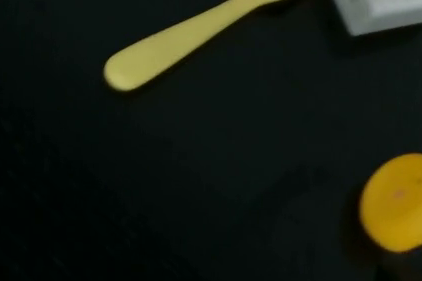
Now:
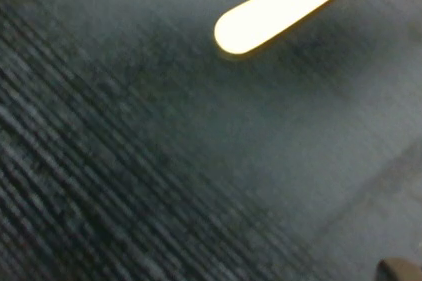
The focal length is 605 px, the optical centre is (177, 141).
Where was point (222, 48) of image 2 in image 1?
[112, 85]
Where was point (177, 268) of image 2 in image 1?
out of view
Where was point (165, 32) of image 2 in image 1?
[57, 74]
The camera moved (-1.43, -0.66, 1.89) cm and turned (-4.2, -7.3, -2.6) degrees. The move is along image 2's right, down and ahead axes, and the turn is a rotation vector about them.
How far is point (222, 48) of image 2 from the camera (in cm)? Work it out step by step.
Match in image 1: (112, 85)
Lens distortion: small
Without the rotation = (112, 85) rotated by (4.2, 7.3, 2.6) degrees = (193, 39)
Shift in x = 193 - 222 = -29 px
Pixels from centre = 193 - 177 = 16 px
Depth = (focal length × move right - pixels from centre × move ahead) / shift = (605 × (-1.43) - 16 × 1.89) / (-29) = (-865.15 - 30.24) / (-29) = -895.39 / (-29) = 30.9 cm
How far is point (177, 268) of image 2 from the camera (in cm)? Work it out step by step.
Match in image 1: out of view, so can't triangulate
Depth by eye ≈ 27.9 cm
